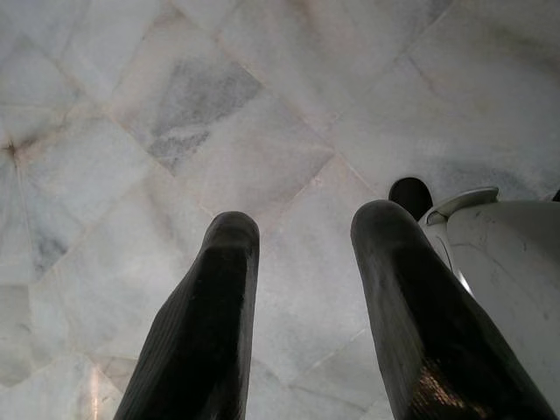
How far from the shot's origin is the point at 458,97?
1.854 ft

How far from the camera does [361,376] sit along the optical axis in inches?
24.89

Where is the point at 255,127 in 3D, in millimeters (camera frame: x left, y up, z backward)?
(50, 147, -637)

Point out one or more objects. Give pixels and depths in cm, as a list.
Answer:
- pale floor tiles [176, 105]: 66.6 cm

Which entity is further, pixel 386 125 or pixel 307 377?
pixel 307 377

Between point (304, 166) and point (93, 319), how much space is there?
1.829 ft

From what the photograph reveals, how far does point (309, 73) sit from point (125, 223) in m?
0.458

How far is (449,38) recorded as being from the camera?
1.841 ft

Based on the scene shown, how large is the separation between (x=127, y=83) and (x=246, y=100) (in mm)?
245

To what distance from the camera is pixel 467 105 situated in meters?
0.563

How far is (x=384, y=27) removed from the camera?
1.900ft

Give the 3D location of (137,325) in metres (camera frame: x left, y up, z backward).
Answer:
(0.299, -0.238, -0.731)

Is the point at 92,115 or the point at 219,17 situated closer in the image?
the point at 219,17

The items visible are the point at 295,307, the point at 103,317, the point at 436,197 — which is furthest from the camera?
the point at 103,317

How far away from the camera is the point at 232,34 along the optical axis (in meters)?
0.631

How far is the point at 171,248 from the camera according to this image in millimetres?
697

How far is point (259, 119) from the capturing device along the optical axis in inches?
24.96

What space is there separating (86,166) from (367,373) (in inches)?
26.55
